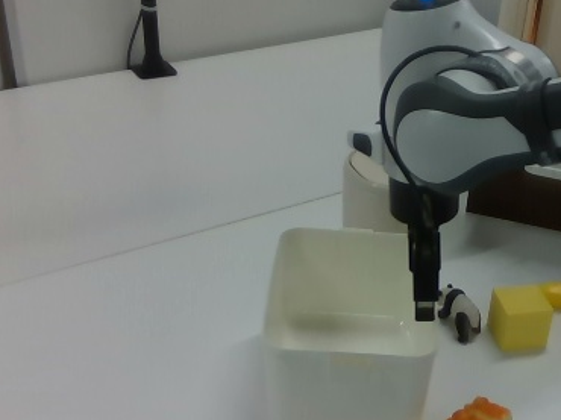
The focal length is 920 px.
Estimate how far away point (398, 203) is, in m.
0.953
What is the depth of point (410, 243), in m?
0.984
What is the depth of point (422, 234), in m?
0.959
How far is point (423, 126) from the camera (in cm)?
75.6
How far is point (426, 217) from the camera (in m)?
0.947
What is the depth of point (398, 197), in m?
0.949
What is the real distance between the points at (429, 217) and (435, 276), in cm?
6.1
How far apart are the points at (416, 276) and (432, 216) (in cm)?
6.5
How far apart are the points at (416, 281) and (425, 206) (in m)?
0.077
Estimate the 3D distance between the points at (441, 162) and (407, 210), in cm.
19.0
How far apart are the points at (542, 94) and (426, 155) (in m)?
0.113
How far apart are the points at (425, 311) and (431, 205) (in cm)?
12.4
